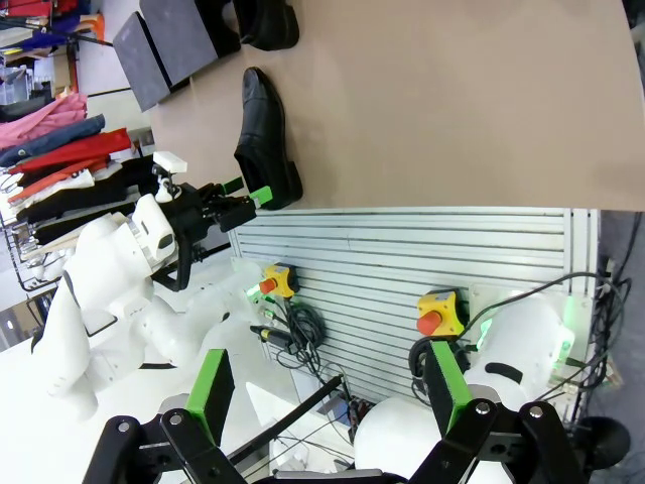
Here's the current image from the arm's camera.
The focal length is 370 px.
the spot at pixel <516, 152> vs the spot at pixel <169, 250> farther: the spot at pixel <169, 250>
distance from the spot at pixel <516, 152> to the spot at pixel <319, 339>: 772 mm
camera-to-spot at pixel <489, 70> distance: 385 mm
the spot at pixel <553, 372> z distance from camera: 538 mm
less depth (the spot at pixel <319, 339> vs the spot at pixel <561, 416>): the spot at pixel <561, 416>
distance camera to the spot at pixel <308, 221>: 917 mm
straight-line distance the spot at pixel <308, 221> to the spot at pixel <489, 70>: 604 mm
